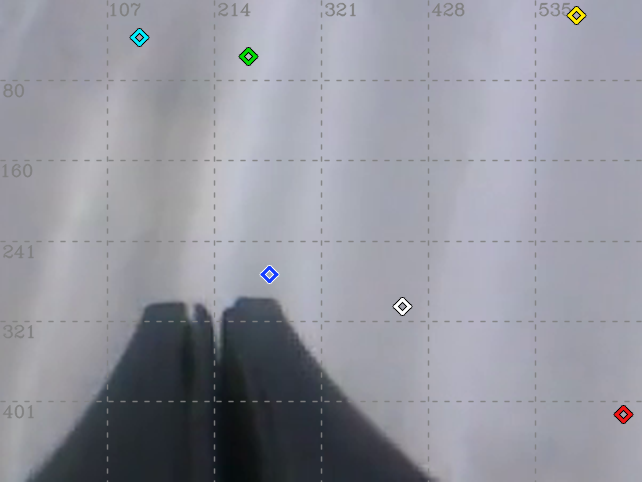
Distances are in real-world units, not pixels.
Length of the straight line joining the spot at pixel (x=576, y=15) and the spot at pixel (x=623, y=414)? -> Around 10.2 in.
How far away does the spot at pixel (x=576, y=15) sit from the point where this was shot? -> It's 25.8 in away.
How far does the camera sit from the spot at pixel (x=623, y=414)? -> It's 28.3 in away.
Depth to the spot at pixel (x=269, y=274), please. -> Roughly 26.2 in.
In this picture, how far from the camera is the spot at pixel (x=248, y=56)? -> The camera is 24.9 in from the spot at pixel (x=248, y=56).
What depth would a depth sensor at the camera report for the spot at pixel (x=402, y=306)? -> Around 26.9 in.
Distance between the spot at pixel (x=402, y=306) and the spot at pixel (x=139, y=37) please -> Estimated: 9.3 in.
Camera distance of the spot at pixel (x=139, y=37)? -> It's 24.6 in away.
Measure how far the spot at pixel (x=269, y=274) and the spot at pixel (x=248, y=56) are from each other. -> About 5.4 in.
